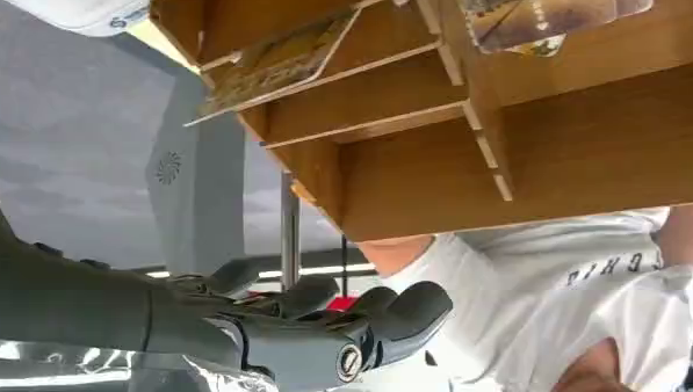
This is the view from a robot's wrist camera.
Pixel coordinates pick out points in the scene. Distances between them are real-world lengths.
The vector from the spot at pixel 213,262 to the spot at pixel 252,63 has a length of 1.11 metres.
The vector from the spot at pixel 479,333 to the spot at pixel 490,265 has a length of 0.10 metres.
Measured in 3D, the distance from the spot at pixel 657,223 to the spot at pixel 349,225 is 0.77 metres.
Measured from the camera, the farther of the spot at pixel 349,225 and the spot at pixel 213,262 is the spot at pixel 213,262.
